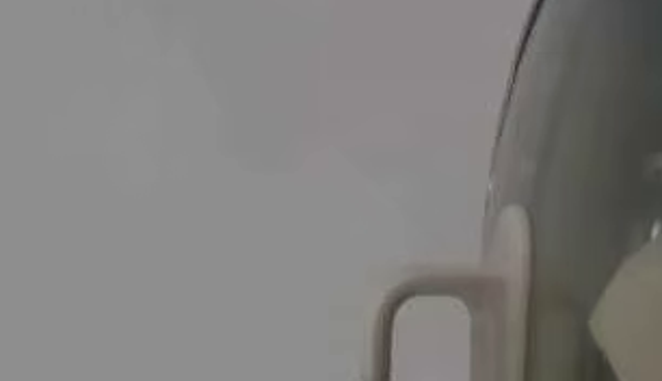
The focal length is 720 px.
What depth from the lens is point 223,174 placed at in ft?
1.525

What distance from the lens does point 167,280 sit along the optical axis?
46.0 cm

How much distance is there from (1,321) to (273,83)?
236 mm

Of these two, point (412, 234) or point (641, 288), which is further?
point (412, 234)

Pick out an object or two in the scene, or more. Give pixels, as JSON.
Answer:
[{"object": "round glass lid", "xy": [611, 161]}]

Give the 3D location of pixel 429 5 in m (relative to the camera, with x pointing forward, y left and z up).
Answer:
(0.476, -0.064, 0.120)

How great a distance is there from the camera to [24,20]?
468 mm

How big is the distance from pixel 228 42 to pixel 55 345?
0.227 meters

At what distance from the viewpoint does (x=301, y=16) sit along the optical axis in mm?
473

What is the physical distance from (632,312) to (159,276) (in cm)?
30.2

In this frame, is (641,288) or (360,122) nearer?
(641,288)

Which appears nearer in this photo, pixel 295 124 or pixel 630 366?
pixel 630 366

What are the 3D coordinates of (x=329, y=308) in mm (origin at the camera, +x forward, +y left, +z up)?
(462, 1, -77)

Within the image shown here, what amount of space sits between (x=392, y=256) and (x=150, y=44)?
208 millimetres

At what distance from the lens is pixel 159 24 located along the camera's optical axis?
0.469 m

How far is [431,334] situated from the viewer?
0.462 meters

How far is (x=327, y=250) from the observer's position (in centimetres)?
46.4

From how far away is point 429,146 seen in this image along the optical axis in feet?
1.543
